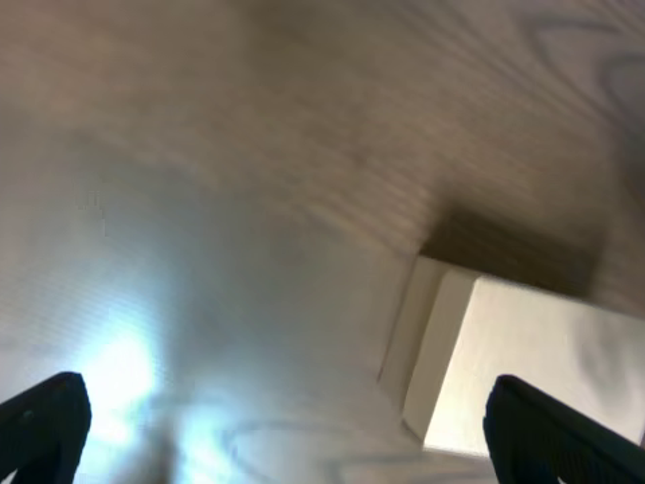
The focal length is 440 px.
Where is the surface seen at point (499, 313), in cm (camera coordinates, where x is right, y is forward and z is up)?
(13.2, 34.1, -5.4)

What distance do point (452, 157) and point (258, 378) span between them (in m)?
0.277

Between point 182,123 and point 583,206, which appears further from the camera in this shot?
point 583,206

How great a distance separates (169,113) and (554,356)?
0.368 meters

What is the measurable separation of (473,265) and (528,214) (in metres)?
0.076

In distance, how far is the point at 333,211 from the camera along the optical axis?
404 millimetres

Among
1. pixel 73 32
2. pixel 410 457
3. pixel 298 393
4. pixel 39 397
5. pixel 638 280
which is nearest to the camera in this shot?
pixel 39 397

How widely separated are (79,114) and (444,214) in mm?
336

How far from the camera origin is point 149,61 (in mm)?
349

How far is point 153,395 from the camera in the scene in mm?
385

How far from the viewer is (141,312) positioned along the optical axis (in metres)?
0.373

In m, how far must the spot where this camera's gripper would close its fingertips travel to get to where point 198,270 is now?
0.303

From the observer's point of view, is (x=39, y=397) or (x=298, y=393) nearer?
(x=39, y=397)

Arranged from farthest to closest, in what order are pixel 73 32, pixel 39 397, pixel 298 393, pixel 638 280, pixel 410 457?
pixel 638 280
pixel 410 457
pixel 298 393
pixel 73 32
pixel 39 397

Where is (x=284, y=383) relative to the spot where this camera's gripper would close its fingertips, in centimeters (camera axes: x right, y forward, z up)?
(-2.8, 31.9, -10.1)

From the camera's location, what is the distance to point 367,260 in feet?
1.371

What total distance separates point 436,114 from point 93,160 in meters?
0.307

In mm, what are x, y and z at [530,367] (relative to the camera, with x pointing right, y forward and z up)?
(161, 354, -98)

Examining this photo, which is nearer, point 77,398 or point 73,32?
point 77,398

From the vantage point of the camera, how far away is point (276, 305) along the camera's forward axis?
15.82 inches

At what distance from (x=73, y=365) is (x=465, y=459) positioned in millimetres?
406

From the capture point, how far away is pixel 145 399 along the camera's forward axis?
0.384 metres

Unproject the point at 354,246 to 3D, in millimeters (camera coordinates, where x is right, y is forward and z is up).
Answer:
(28, 413, -4)

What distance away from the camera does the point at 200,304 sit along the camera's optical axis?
385mm

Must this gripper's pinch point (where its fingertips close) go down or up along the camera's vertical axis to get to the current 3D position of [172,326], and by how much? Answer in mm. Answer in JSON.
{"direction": "down", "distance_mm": 42}

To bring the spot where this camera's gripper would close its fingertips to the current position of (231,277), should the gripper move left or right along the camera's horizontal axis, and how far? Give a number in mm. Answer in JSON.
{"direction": "left", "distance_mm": 73}

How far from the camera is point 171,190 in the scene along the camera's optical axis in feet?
1.199
